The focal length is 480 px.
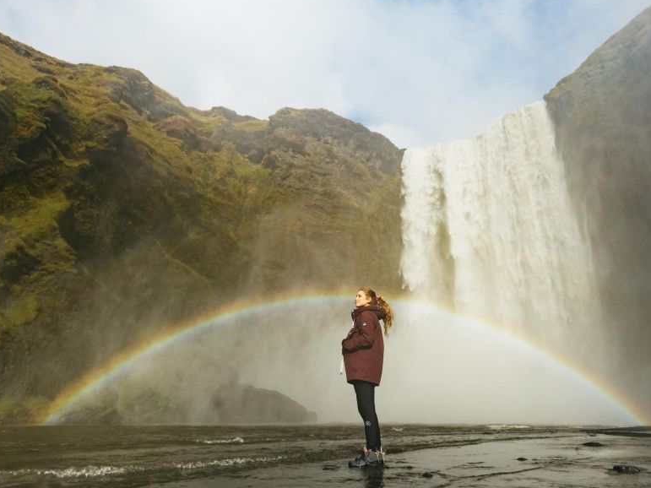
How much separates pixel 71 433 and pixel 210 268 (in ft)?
95.6

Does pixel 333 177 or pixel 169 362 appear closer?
pixel 169 362

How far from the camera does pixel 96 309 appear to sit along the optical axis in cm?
3366

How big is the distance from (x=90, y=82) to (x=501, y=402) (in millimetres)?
52803

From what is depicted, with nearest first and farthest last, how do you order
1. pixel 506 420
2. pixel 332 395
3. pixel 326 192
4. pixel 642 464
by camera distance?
pixel 642 464, pixel 506 420, pixel 332 395, pixel 326 192

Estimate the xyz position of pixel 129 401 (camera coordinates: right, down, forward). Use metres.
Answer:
(-10.67, 8.62, 26.97)

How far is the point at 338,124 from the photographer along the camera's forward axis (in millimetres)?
61168

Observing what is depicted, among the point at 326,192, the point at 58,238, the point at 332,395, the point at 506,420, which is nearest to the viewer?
the point at 506,420

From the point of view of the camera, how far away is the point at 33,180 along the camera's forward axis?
116ft

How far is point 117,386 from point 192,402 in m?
4.21

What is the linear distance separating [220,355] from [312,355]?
29.1 feet

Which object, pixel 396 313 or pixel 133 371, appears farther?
pixel 396 313

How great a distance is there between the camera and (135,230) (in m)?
39.4

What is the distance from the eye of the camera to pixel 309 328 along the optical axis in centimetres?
4620

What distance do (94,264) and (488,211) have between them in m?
32.2

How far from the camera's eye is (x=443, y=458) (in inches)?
322

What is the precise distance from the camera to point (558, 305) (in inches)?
1400

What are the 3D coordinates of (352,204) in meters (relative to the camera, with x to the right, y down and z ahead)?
(2.98, -4.25, 51.84)

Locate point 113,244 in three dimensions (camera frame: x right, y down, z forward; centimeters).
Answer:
(-1601, 3, 3753)

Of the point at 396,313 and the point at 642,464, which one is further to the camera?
the point at 396,313

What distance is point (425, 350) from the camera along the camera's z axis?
43.0m

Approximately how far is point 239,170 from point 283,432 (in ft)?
140

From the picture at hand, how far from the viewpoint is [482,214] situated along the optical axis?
139 feet
